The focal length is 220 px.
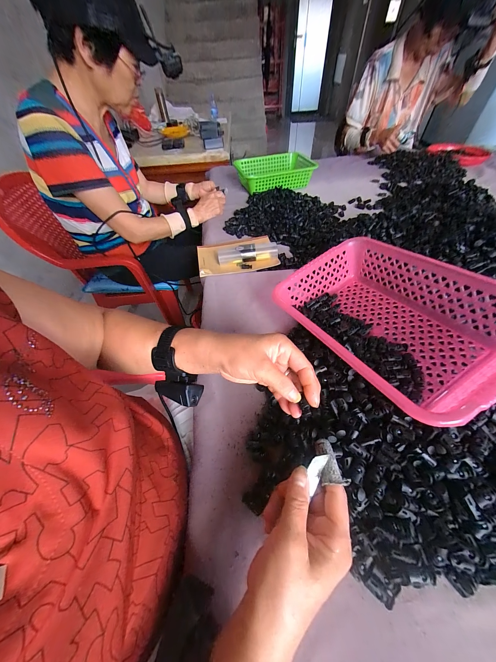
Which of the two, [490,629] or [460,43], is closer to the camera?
[490,629]

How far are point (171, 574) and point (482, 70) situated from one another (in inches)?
69.08

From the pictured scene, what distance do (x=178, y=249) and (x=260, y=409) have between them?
27.44 inches

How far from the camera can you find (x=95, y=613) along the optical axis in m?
0.145

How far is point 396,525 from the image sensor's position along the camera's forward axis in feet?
0.776

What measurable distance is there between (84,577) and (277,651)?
14.6cm

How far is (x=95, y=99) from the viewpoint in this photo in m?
0.561

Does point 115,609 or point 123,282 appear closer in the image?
point 115,609

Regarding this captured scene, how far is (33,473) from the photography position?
15.5 cm

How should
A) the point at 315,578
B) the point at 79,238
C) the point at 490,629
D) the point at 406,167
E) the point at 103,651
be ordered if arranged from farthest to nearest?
the point at 406,167 → the point at 79,238 → the point at 490,629 → the point at 315,578 → the point at 103,651

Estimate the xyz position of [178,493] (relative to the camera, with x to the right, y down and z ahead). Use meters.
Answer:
(-0.086, 0.202, 0.278)

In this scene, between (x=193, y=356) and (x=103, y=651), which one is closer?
(x=103, y=651)

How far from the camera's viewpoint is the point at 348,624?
0.716ft

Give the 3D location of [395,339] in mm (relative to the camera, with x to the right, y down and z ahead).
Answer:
(235, 14, 358)

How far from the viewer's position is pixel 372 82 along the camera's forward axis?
3.215 ft

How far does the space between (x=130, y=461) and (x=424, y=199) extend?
1013mm

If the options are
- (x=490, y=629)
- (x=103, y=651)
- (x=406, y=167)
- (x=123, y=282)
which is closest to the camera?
(x=103, y=651)

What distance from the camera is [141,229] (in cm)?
66.3

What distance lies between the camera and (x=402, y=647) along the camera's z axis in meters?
0.209

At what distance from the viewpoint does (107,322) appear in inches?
12.32

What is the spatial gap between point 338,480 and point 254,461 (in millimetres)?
118

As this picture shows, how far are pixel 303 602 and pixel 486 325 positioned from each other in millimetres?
382

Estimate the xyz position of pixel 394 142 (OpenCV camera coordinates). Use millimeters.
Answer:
(633, -816, 968)
